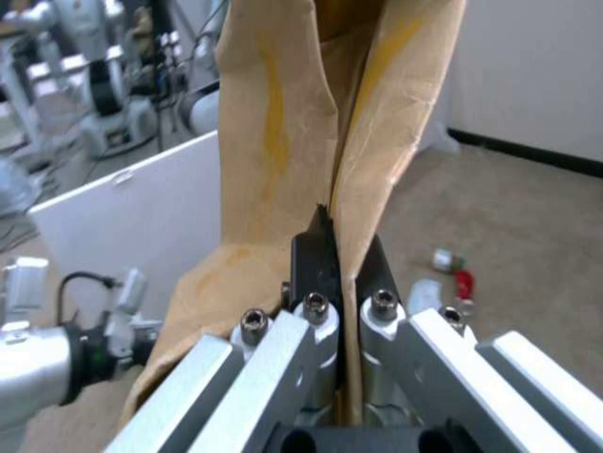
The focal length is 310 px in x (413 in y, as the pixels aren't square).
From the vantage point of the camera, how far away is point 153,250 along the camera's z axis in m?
0.92

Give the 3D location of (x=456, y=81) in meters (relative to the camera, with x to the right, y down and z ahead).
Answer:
(0.786, -0.558, 1.542)

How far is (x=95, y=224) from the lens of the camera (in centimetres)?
81.4

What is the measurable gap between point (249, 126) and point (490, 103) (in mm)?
1618

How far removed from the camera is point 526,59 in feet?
4.21

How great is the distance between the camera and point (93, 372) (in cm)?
36.7

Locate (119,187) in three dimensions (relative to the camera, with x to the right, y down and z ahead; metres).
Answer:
(-0.496, -0.083, 0.825)

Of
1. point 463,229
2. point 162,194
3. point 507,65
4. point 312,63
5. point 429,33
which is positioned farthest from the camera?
point 507,65

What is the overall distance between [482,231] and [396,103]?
1169mm

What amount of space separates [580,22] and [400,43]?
1498 mm

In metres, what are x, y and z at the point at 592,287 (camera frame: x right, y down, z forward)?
(0.835, 0.129, 0.873)

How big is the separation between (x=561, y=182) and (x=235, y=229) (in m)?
1.52

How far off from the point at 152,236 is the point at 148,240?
0.044ft

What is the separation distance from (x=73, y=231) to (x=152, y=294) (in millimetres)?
249

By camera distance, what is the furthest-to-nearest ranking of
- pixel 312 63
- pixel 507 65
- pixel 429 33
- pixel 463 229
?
pixel 507 65
pixel 463 229
pixel 312 63
pixel 429 33

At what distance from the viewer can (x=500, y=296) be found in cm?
89.9

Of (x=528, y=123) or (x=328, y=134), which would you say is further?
(x=528, y=123)

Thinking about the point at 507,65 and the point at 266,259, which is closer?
the point at 266,259

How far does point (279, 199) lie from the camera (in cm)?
17.4

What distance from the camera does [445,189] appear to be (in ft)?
4.37

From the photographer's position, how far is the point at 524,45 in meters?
1.27

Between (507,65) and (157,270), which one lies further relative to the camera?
(507,65)

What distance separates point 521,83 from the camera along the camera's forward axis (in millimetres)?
1323
